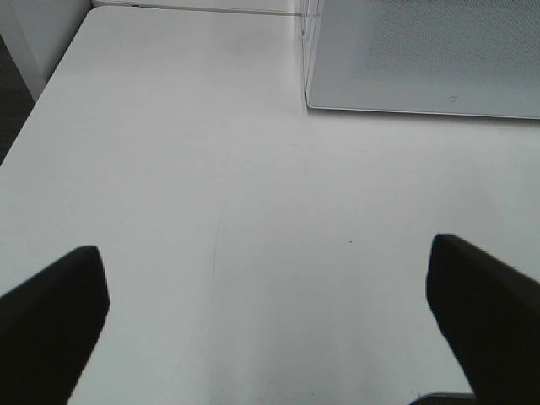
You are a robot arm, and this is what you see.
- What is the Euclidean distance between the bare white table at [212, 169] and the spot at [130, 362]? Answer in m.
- Around 0.218 metres
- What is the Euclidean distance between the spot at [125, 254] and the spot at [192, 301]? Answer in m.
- Around 0.085 metres
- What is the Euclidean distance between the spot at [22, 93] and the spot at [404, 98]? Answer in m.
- Around 0.546 metres
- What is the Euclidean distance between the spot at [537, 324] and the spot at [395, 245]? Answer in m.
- Around 0.359 metres
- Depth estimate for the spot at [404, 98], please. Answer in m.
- Around 0.518 metres
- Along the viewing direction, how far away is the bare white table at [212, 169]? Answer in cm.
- Around 48.2 centimetres
